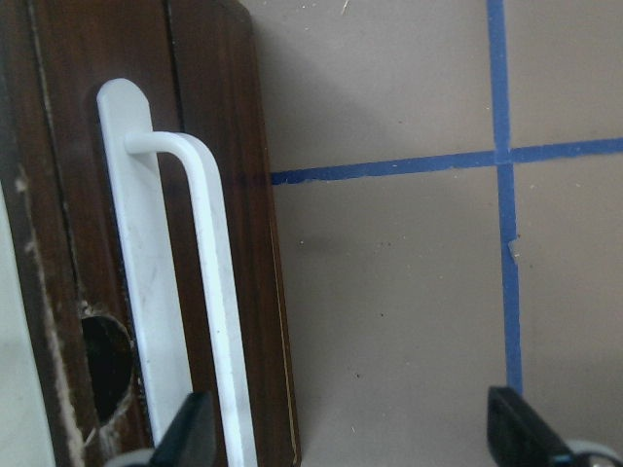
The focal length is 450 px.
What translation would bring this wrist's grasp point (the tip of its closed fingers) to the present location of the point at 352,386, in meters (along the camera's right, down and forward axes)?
(0.016, 0.057, 0.177)

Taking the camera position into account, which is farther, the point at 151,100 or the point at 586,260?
the point at 586,260

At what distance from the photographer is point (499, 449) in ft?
0.448

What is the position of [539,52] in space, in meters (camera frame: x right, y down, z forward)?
(0.135, -0.108, 0.272)

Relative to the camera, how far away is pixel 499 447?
5.37 inches

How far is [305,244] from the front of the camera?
0.329 m

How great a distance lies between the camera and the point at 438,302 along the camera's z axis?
311 mm

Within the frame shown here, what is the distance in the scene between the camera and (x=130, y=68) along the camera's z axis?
7.11 inches

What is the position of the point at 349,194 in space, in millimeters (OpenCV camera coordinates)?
(23, -26, 315)

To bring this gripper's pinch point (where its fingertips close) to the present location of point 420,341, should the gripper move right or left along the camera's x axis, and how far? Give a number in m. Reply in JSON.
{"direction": "right", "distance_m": 0.062}

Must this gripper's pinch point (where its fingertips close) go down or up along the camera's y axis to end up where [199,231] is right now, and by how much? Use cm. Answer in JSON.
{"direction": "up", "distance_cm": 6.0}

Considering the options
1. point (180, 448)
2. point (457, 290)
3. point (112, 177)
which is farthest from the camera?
point (457, 290)

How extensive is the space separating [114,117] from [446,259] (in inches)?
8.77

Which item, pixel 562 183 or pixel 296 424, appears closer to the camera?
pixel 562 183

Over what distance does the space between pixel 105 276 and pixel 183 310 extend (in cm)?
4.9

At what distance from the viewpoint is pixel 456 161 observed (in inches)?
11.56

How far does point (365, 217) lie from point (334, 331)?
0.291 ft

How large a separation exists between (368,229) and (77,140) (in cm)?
20.3

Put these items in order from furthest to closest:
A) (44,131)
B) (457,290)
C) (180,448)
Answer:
(457,290) → (44,131) → (180,448)

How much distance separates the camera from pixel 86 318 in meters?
0.152

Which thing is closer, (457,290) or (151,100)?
(151,100)

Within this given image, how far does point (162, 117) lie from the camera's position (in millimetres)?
200

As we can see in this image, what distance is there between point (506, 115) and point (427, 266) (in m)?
0.109

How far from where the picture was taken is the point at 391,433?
335 millimetres

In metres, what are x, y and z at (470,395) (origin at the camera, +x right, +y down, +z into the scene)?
(0.108, 0.116, 0.316)

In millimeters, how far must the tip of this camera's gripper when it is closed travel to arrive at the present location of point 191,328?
86

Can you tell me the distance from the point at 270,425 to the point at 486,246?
18.7cm
